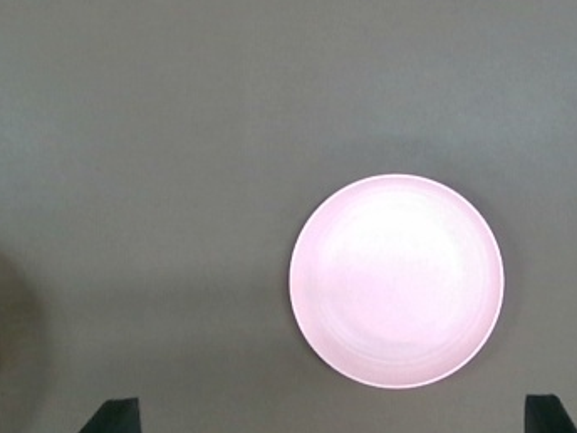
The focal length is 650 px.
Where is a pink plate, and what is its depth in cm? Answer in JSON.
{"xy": [396, 262], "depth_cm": 61.5}
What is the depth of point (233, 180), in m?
0.625
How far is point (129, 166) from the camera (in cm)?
62.6
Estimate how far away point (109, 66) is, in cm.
62.8
